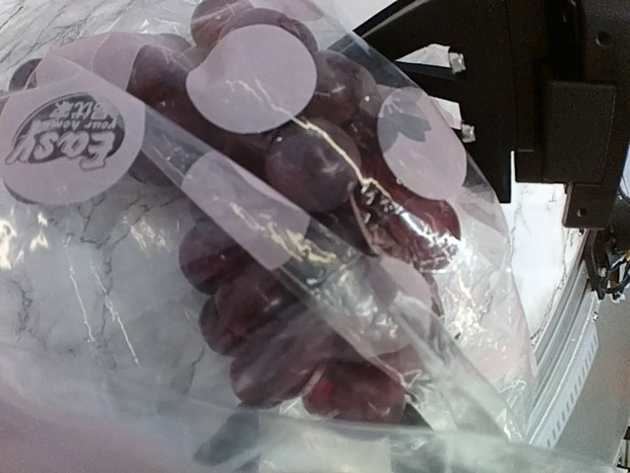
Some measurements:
Question: From the camera's point of view, which is nearer: the spot at (46, 251) or the spot at (522, 274)? Answer in a sentence.
Answer: Of the spot at (46, 251) and the spot at (522, 274), the shallower in depth is the spot at (46, 251).

Question: Check the photo: how much farther is the spot at (163, 21) than the spot at (472, 144)? Round it. Answer in a sentence.
Answer: Compared with the spot at (472, 144), the spot at (163, 21) is farther from the lens by 2 centimetres.

Question: Does the camera see the spot at (143, 197) at a greater distance than the spot at (564, 112)? Answer yes or no.
Answer: yes

Question: Where along the depth axis is the spot at (45, 370), counting from the camera? Round it. Answer in a sentence.
Answer: The camera sees the spot at (45, 370) at a depth of 8 centimetres.

Question: How far is the spot at (45, 370) to the spot at (522, 274)? Round it. Answer in a sentence.
Answer: The spot at (45, 370) and the spot at (522, 274) are 26 centimetres apart.

